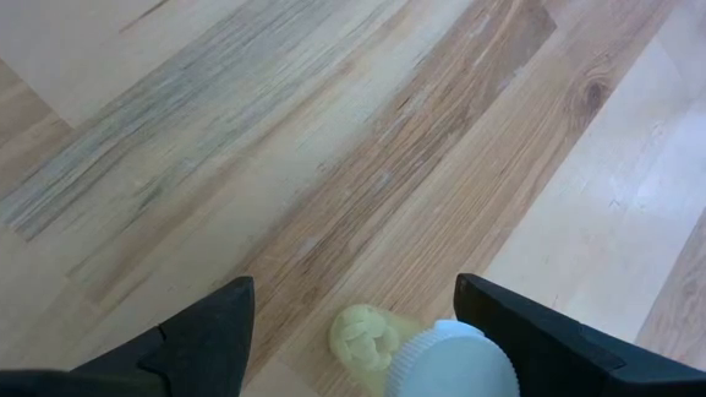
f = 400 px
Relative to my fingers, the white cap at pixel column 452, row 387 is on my right.
